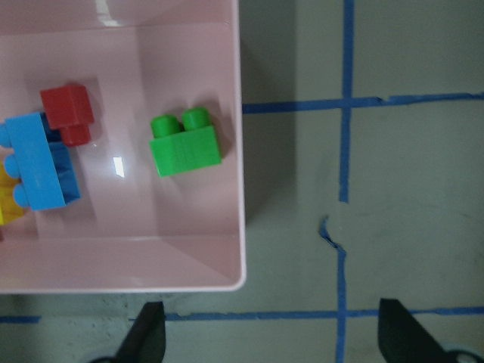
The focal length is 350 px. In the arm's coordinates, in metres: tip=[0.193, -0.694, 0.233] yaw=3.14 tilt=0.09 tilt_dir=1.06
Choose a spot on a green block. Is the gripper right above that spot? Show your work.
Green block: at (185, 147)
Spot straight below the gripper: (263, 200)
Gap right in the image ≈ -0.075 m
Gap up in the image ≈ 0.062 m
Image right, in the arm's axes = (cos(yaw), sin(yaw)) = (cos(3.14), sin(3.14)) = (-1.000, 0.002)
Image up, in the arm's axes = (-sin(yaw), cos(yaw)) = (-0.002, -1.000)
Move = gap right · image right + gap up · image up = -0.075 · (-1.000, 0.002) + 0.062 · (-0.002, -1.000) = (0.075, -0.062) m
Target = tip + move = (0.193, -0.694) + (0.075, -0.062) = (0.268, -0.756) m
Distance to move = √(0.075² + (-0.062)²) = 0.097 m
Lined up (within 0.02 m)? 0.097 ≥ 0.02, so no
